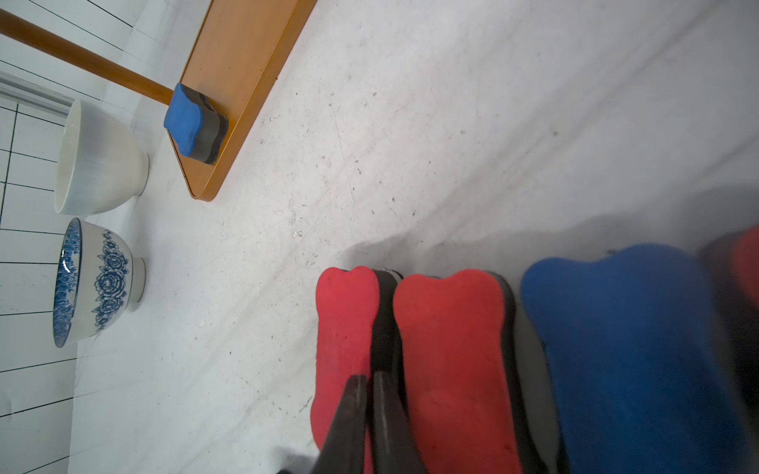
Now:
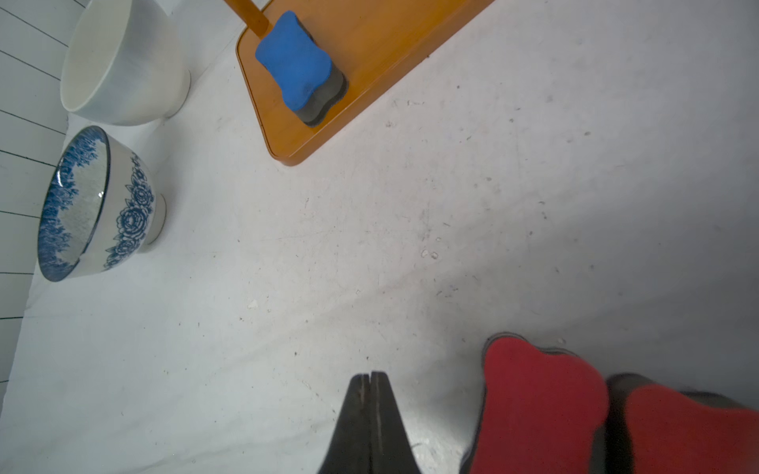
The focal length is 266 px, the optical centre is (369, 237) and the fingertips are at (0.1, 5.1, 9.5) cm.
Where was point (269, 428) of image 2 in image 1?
[222, 424]
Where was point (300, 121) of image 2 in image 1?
[201, 162]
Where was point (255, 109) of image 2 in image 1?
[181, 165]
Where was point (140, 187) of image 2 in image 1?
[112, 254]
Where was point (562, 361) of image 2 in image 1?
[356, 272]
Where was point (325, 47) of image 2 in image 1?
[212, 99]
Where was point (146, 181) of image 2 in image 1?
[117, 249]
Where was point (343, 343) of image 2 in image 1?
[256, 331]
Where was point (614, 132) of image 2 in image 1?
[390, 85]
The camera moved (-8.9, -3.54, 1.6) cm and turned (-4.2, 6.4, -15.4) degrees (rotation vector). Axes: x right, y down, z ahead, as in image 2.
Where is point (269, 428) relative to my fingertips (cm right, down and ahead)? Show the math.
Same point in image 1: (222, 424)
Lens distortion: small
Corrected for the turn = (222, 424) rotated by (4.2, -6.4, 15.4) degrees = (143, 360)
Disparity in x = 143 - 269 = -126 px
Pixels from centre = 143 - 369 = -226 px
Depth = (focal length * move right - pixels from centre * move ahead) / disparity = (266 * (-8.9) - (-226) * 1.6) / (-126) = (-2367.4 - (-361.6)) / (-126) = -2005.8 / (-126) = 15.9 cm
Right of the camera: about -6.0 cm
Down from the camera: about 10.7 cm
From the fingertips = (right, down, depth) - fingertips = (-6.0, 10.7, 15.9) - (0.1, 5.1, 9.5) = (-6.1, 5.6, 6.4) cm
Between the fingers? no
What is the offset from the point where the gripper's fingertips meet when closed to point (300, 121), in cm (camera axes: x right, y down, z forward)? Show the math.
Same point in image 1: (201, 162)
Lens distortion: small
Corrected for the turn = (201, 162) rotated by (4.2, -6.4, 15.4) degrees = (183, 82)
Disparity in x = 183 - 300 = -117 px
Pixels from centre = 183 - 369 = -186 px
Depth = (focal length * move right - pixels from centre * move ahead) / disparity = (266 * (-8.9) - (-186) * 1.6) / (-117) = (-2367.4 - (-297.6)) / (-117) = -2069.8 / (-117) = 17.7 cm
Right of the camera: about -4.6 cm
Down from the camera: about -7.2 cm
From the fingertips = (right, down, depth) - fingertips = (-4.6, -7.2, 17.7) - (0.1, 5.1, 9.5) = (-4.7, -12.3, 8.2) cm
Between the fingers? no
